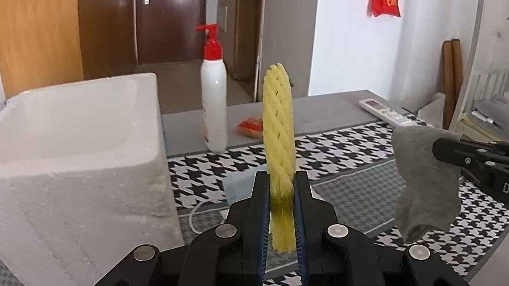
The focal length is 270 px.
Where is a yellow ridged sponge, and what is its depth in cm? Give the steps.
Location: (278, 138)
Edge pixels: (265, 159), (295, 157)
Size in the image = √((295 − 265)² + (159 − 157)²) = 30 px
Physical size ≈ 1.4 cm
Depth = focal length × physical size ÷ size in the image = 270 × 1.4 ÷ 30 = 12.6 cm
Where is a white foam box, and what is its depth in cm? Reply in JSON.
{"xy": [62, 168], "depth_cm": 10.8}
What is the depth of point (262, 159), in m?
0.414
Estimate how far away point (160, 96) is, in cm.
248.1
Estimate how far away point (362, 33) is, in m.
1.567
